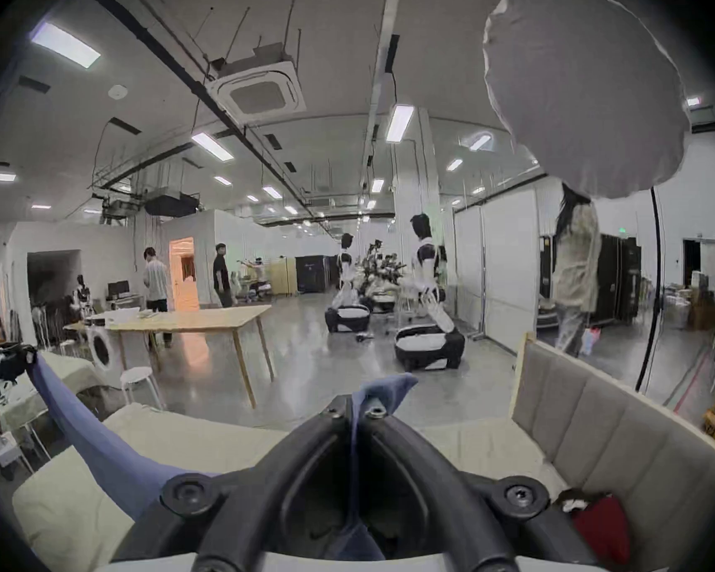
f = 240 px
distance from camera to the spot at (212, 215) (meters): 6.01
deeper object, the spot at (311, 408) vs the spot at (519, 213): spot at (519, 213)
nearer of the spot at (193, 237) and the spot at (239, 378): spot at (239, 378)
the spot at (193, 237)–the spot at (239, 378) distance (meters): 5.83
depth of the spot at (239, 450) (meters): 0.68
